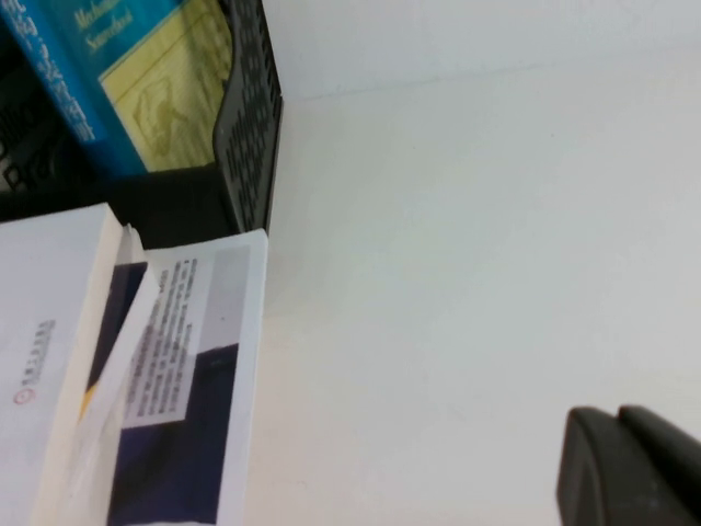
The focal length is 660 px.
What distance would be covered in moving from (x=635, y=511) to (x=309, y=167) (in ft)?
1.360

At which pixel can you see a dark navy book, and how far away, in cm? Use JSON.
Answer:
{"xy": [165, 439], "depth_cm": 25.7}

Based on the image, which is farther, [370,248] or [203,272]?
[370,248]

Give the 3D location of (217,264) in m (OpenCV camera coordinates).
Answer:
(-0.066, -0.006, 0.334)

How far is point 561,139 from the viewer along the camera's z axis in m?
0.456

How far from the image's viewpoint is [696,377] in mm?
297

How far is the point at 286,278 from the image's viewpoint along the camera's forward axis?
387 millimetres

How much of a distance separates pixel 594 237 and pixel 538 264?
39 mm

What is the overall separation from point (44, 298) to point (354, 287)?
16.5cm

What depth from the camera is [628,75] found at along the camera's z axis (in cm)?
51.1

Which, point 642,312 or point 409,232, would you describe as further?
point 409,232

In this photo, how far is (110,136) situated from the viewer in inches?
13.70

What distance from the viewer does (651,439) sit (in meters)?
0.100

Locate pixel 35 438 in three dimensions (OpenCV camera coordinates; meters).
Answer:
(-0.099, 0.051, 0.212)

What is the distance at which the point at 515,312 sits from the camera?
0.341m

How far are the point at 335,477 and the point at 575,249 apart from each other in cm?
18.7

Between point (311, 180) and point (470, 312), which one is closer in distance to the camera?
point (470, 312)

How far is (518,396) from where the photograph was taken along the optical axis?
0.991 ft
